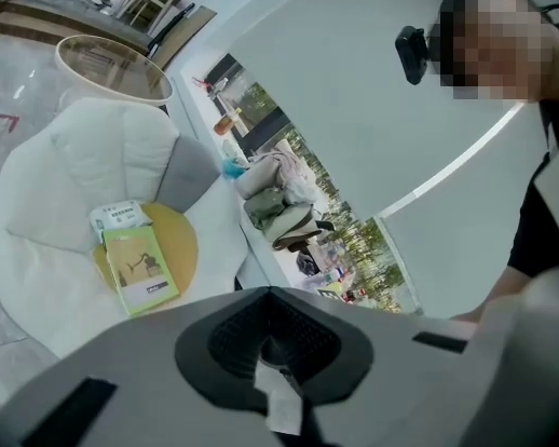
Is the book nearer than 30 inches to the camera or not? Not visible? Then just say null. Yes
